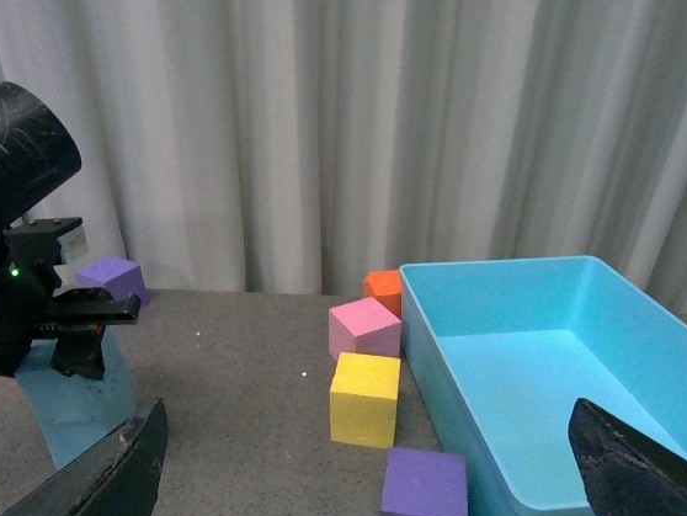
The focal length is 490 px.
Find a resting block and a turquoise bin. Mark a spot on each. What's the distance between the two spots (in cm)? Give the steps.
Resting block: at (365, 384), depth ≈ 43.1 cm
Turquoise bin: at (510, 339), depth ≈ 59.4 cm
Gap across the image ≈ 19.4 cm
Depth gap = 59.4 − 43.1 = 16.3 cm
Straight-line distance = √(gap across the image² + depth gap²) = √(19.4² + 16.3²) = 25.3 cm
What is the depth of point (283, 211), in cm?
65.1
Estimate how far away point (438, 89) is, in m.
0.615
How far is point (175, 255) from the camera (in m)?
0.698
